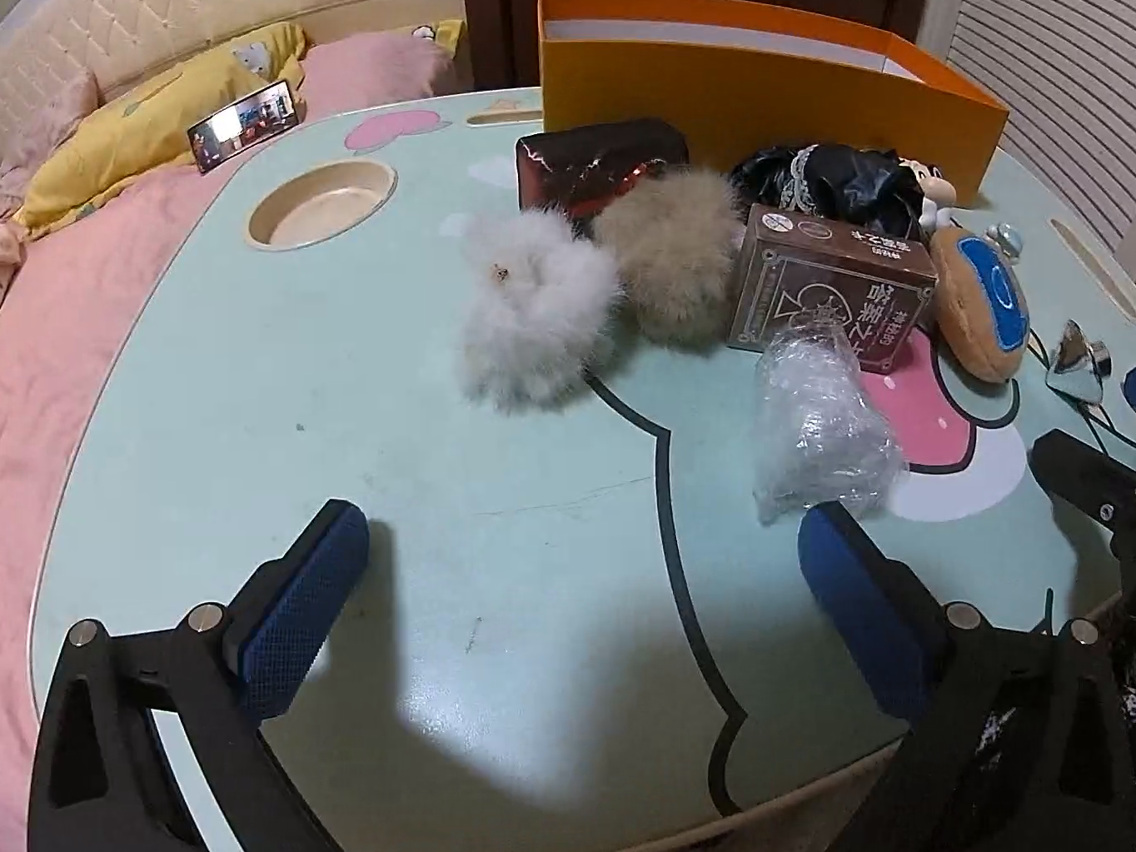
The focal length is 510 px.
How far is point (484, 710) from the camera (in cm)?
8.8
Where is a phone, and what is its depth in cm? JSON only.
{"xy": [246, 124], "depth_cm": 50.9}
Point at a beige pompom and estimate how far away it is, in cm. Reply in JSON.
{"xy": [679, 270], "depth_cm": 13.5}
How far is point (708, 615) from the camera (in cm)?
10.2
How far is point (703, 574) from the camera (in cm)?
10.8
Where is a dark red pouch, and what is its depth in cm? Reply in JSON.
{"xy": [595, 174], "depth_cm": 16.0}
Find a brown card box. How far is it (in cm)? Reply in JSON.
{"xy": [829, 295], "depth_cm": 12.9}
